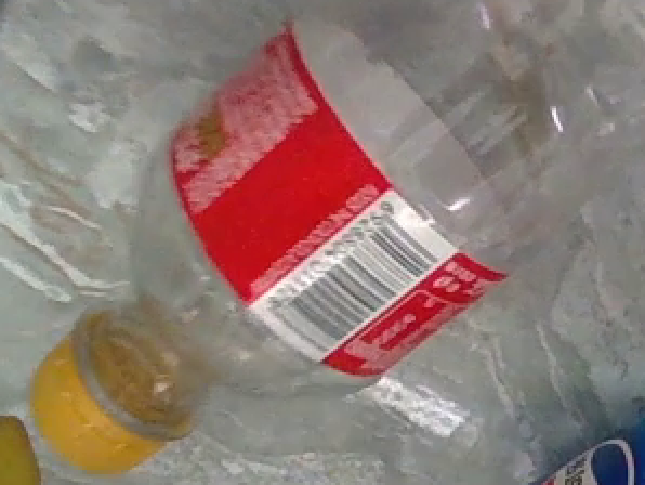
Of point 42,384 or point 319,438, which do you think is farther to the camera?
point 319,438

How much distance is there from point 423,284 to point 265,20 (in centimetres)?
8.3

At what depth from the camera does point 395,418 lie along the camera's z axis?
0.21 m

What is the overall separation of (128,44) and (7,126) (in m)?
0.04

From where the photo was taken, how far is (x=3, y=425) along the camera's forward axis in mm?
98

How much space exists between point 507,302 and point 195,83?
0.09m

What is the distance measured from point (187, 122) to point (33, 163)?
76 mm

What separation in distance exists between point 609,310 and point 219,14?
0.11 meters

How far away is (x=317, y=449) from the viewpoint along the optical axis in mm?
216

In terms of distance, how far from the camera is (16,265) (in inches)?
8.82

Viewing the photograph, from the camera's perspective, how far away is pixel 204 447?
0.22 m

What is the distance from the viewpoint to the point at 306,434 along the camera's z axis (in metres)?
0.21

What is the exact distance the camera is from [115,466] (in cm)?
18.0

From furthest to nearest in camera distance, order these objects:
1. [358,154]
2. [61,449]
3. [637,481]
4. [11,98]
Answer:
[11,98] > [61,449] > [637,481] > [358,154]

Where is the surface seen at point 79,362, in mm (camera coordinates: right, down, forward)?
(-46, 22, 174)

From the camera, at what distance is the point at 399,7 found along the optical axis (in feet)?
0.59

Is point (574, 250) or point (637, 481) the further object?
point (574, 250)

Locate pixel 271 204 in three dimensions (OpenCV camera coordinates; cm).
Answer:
(-0.8, -0.6, 13.5)

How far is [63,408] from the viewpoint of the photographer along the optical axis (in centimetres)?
17.5

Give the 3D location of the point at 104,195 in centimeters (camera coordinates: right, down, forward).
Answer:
(-5.1, -1.2, 21.2)

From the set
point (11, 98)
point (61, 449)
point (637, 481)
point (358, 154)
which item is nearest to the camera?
point (358, 154)

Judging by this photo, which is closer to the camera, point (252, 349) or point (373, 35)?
point (252, 349)

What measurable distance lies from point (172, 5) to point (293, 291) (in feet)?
0.29
